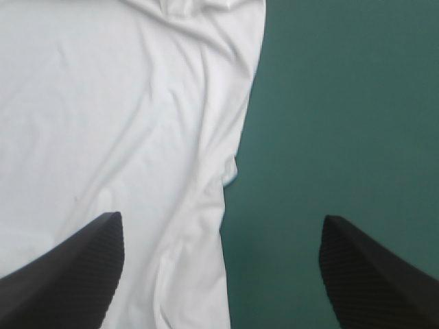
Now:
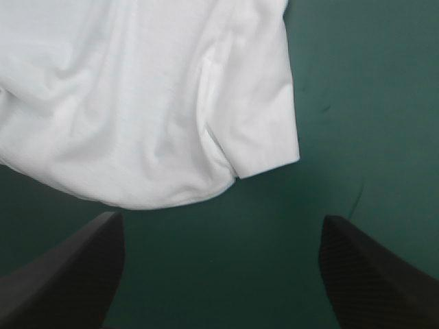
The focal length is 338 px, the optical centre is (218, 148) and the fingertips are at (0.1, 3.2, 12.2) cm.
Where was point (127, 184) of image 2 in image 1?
out of view
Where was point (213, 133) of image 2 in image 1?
[166, 317]
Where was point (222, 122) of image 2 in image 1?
[173, 308]
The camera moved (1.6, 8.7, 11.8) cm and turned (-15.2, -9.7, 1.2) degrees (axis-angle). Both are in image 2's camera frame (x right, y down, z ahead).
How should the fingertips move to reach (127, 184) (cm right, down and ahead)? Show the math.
Match in image 1: out of view, so can't triangulate
Depth by eye ≈ 28.7 cm
Right of the camera = (x - centre x) × depth / focal length = (127 - 218) × 28.7 / 338 = -7.7 cm
Down from the camera = (y - centre y) × depth / focal length = (184 - 148) × 28.7 / 338 = 3.1 cm
From the fingertips = (right, down, depth) - fingertips = (-7.7, 3.1, 28.7) - (0.1, 3.2, 12.2) = (-7.8, -0.1, 16.5) cm
Would closing now pinch that exact spot? no
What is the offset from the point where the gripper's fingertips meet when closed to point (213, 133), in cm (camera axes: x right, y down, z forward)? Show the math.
Match in image 1: (166, 317)
Lens distortion: small
With the camera's turn undone = (166, 317) rotated by (15.2, 9.7, -1.2) degrees = (228, 215)
Parallax in y = 215 - 133 = 82 px
Pixels from centre = 215 - 148 = 67 px
Depth = (focal length × move down - pixels from centre × move ahead) / parallax = (338 × 8.7 - 67 × 11.8) / 82 = (2940.6 - 790.6) / 82 = 2150 / 82 = 26.2 cm
Right of the camera = (x - centre x) × depth / focal length = (213 - 218) × 26.2 / 338 = -0.4 cm
Down from the camera = (y - centre y) × depth / focal length = (133 - 148) × 26.2 / 338 = -1.2 cm
From the fingertips = (right, down, depth) - fingertips = (-0.4, -1.2, 26.2) - (0.1, 3.2, 12.2) = (-0.5, -4.4, 14.0) cm
Would closing now pinch that exact spot? no
